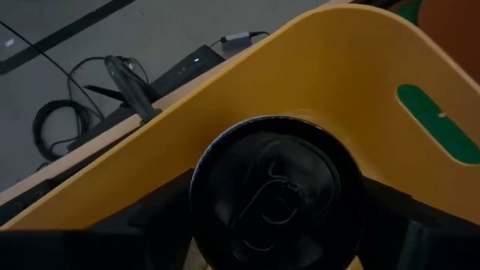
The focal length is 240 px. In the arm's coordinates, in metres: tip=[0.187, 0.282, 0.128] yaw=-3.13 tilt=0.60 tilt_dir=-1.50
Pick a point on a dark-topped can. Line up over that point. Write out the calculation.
Dark-topped can: pixel (277, 196)
Where the gripper would land: (264, 179)
Error right in the image: about 0.003 m
Error up in the image: about -0.007 m
Image right, in the arm's axes = (cos(yaw), sin(yaw)) = (cos(-3.13), sin(-3.13)) = (-1.000, -0.012)
Image up, in the arm's axes = (-sin(yaw), cos(yaw)) = (0.012, -1.000)
Move = error right * image right + error up * image up = 0.003 * (-1.000, -0.012) + (-0.007) * (0.012, -1.000) = (-0.003, 0.007) m
New position = tip + move = (0.187, 0.282) + (-0.003, 0.007) = (0.184, 0.289) m
Length of the move = sqrt((-0.003)^2 + 0.007^2) = 0.008 m
Lined up before the move (within 0.02 m)? 0.008 < 0.02, so yes
